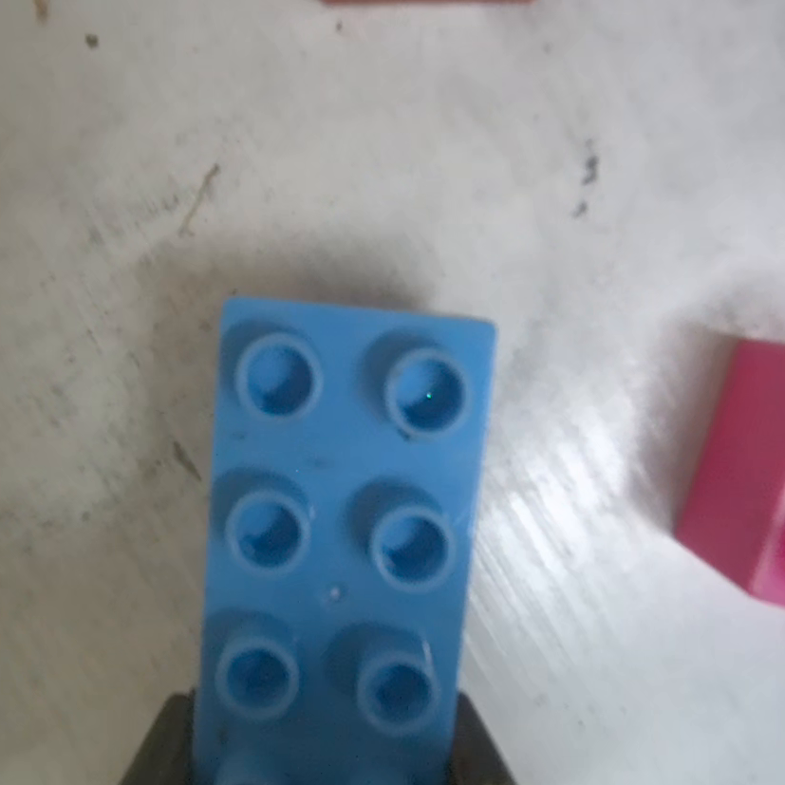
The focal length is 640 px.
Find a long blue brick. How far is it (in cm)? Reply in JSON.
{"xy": [354, 394], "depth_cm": 7.4}
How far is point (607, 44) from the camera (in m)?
0.09
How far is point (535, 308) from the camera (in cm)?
9.7
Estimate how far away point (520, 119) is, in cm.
9.4
